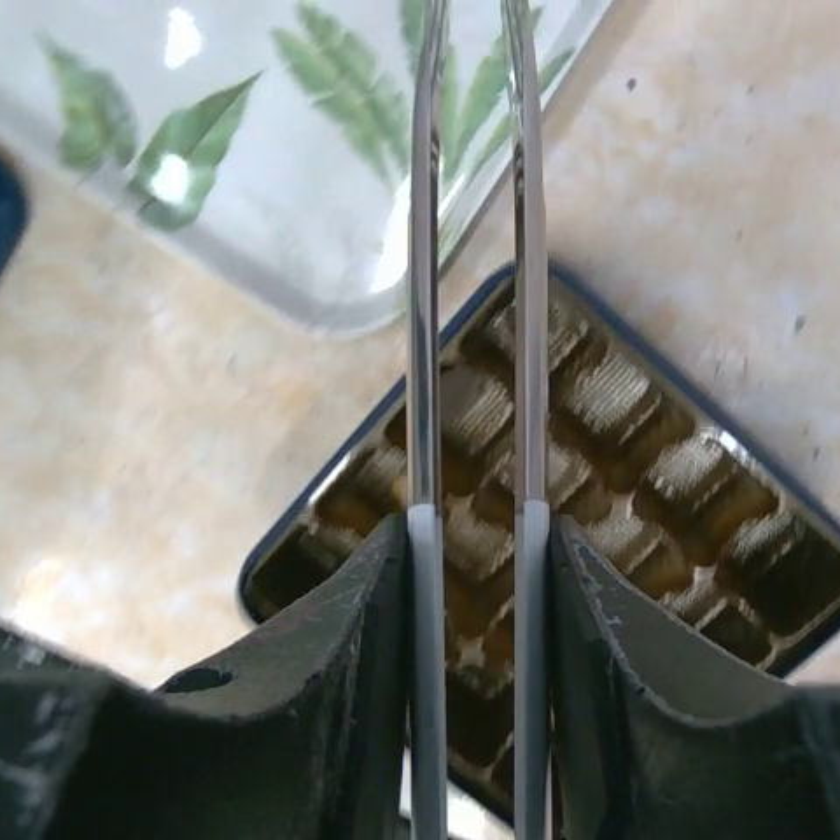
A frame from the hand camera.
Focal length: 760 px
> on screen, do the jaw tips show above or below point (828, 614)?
above
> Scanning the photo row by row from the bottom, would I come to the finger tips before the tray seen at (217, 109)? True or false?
true
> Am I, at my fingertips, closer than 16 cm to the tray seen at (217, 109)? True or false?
false
